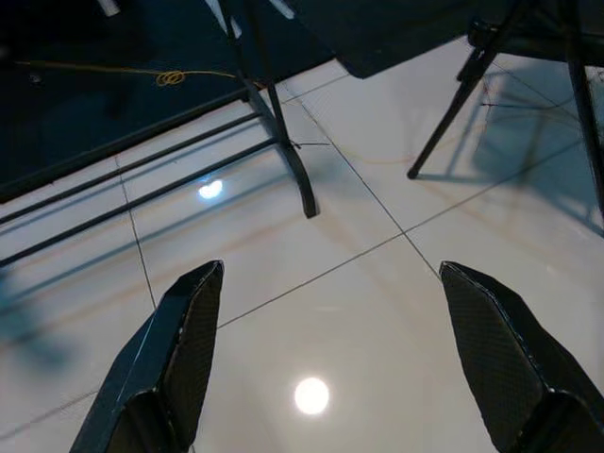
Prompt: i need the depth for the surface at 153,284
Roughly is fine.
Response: 88 centimeters

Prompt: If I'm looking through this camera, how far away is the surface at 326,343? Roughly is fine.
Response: 76 centimeters

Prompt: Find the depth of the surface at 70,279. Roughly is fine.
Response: 92 centimeters

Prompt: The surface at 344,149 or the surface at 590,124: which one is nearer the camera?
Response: The surface at 590,124

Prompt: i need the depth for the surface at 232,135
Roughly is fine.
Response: 112 centimeters

